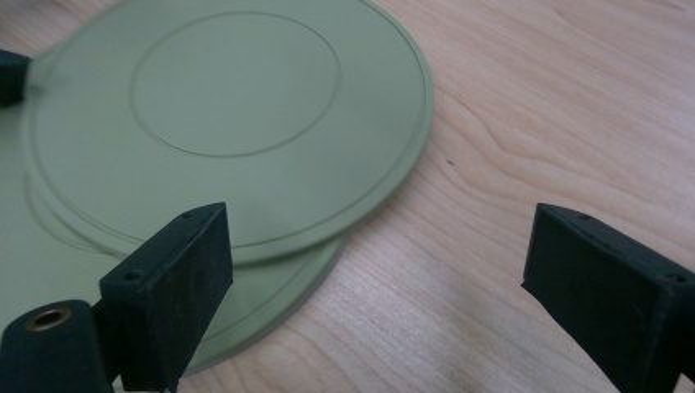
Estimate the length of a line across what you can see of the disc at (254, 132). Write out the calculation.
True span ≈ 15.2 cm
Opposite edges: (27, 132), (428, 132)
Apparent span = 428 - 27 = 401 px
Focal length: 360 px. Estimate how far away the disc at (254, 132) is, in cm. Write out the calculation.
Depth = focal length · true span / apparent span = 360 · 15.2 / 401 = 13.6 cm
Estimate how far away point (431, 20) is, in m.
0.193
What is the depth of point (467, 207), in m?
0.138
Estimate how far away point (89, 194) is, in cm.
12.1
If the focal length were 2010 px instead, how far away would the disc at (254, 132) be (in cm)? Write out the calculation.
Depth = focal length · true span / apparent span = 2010 · 15.2 / 401 = 76.2 cm
